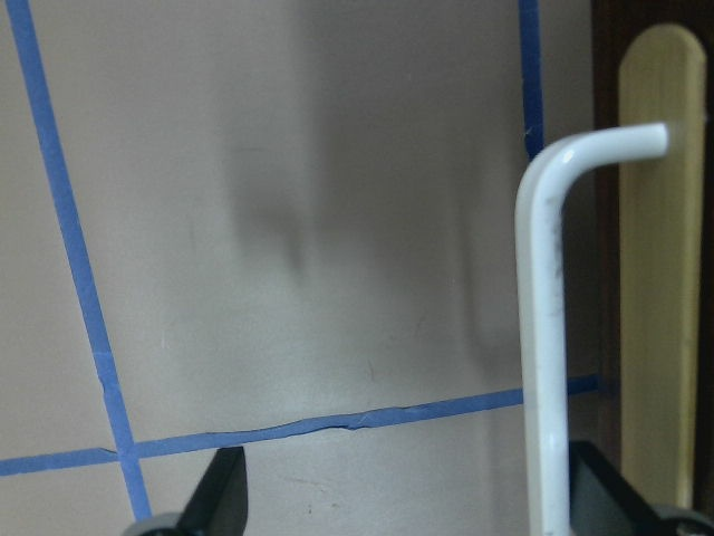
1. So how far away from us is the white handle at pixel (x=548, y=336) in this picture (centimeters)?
14.6 cm
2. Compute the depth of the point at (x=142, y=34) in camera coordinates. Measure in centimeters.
24.5 cm
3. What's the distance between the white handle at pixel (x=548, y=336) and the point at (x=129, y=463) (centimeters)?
25.1 cm
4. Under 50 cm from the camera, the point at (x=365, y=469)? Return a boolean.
true
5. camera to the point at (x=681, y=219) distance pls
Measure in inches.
5.6 in
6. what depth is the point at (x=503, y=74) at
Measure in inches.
10.2 in
